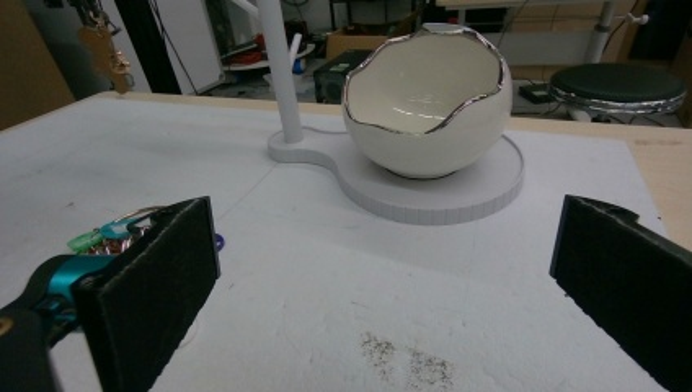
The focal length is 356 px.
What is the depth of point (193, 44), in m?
2.251
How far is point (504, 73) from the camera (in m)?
0.252
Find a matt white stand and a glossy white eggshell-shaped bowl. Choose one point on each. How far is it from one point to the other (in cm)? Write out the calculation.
Matt white stand: pixel (458, 197), depth ≈ 27.6 cm
Glossy white eggshell-shaped bowl: pixel (424, 102), depth ≈ 33.2 cm
Offset in the image plane ≈ 8.9 cm
Depth offset = 33.2 - 27.6 = 5.6 cm
Distance = sqrt(offset in the image plane^2 + depth offset^2) = sqrt(8.9^2 + 5.6^2) = 10.5 cm
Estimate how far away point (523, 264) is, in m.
0.233
